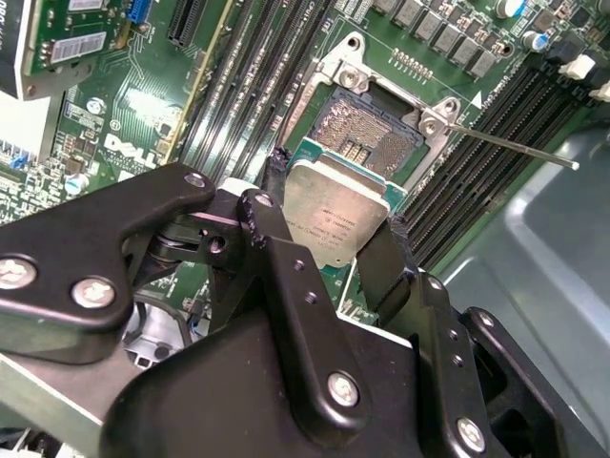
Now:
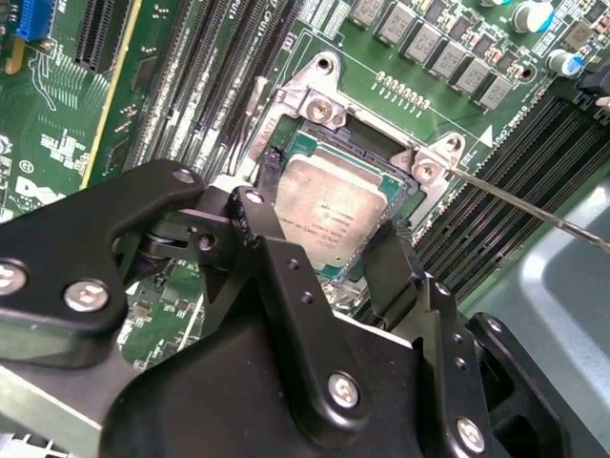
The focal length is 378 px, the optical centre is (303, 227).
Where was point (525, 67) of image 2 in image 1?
[505, 44]
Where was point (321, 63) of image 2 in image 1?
[351, 41]
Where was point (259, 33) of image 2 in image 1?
[305, 18]
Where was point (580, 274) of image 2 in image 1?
[551, 210]
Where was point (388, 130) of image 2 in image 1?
[401, 93]
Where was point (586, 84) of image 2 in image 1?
[550, 55]
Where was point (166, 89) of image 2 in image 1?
[231, 62]
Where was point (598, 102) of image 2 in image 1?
[559, 70]
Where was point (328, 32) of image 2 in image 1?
[356, 18]
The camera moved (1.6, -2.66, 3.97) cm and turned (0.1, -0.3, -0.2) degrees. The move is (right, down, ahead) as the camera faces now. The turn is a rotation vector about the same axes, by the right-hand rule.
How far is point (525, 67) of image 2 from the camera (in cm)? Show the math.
In image 1: (505, 44)
Lens distortion: small
Without the rotation = (505, 44) rotated by (-0.1, 0.3, 0.2) degrees = (508, 45)
Parallax in y = 45 - 67 = -22 px
Pixels from centre = 45 - 227 = -182 px
Depth = (focal length × move down - pixels from centre × move ahead) / parallax = (378 × (-2.66) - (-182) × 3.97) / (-22) = (-1005.48 - (-722.54)) / (-22) = -282.94 / (-22) = 12.9 cm
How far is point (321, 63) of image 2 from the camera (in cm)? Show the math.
In image 1: (351, 41)
Lens distortion: small
Without the rotation = (351, 41) rotated by (-0.1, 0.3, 0.2) degrees = (354, 42)
Parallax in x = 354 - 321 = 33 px
Pixels from centre = 354 - 303 = 51 px
Depth = (focal length × move right - pixels from centre × move ahead) / parallax = (378 × 1.6 - 51 × 3.97) / 33 = (604.8 - 202.47) / 33 = 402.33 / 33 = 12.2 cm
